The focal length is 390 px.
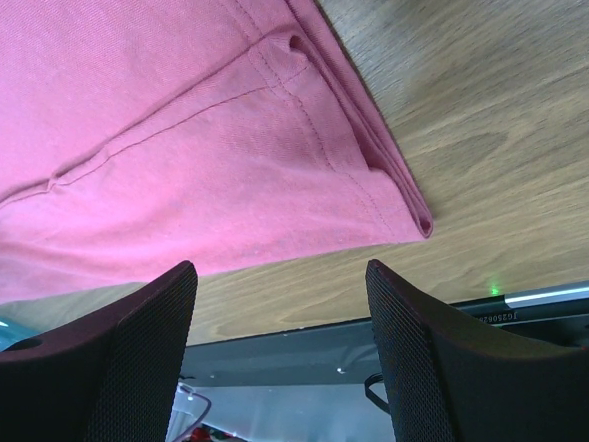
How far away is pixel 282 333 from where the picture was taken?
0.381m

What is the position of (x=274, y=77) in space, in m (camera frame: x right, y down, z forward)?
(-0.008, -0.056, 0.153)

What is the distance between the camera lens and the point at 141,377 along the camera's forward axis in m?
0.095

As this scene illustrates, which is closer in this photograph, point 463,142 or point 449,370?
point 449,370

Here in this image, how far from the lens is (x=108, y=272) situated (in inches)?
13.71

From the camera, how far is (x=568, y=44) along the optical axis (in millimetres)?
120

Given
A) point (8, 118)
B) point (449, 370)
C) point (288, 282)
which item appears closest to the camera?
point (449, 370)

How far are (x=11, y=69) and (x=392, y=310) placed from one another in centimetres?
20.3

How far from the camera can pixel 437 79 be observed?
0.140 m

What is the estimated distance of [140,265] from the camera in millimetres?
322

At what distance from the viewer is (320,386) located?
0.494 meters

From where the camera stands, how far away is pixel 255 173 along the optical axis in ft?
0.664

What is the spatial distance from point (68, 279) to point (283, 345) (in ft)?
0.739

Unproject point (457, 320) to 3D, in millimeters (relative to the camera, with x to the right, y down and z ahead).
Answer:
(36, 22, 87)

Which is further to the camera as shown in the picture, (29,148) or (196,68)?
(29,148)

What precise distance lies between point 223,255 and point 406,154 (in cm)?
15.3

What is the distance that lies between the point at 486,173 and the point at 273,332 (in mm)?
271

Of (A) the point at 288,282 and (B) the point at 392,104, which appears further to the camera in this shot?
(A) the point at 288,282

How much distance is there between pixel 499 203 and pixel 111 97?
0.188 meters

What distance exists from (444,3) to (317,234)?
0.135 metres

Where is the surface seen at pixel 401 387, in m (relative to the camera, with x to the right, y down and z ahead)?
(0.027, 0.042, 0.099)

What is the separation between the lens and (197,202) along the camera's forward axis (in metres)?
0.234

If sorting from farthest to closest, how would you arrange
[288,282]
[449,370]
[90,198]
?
[288,282] → [90,198] → [449,370]
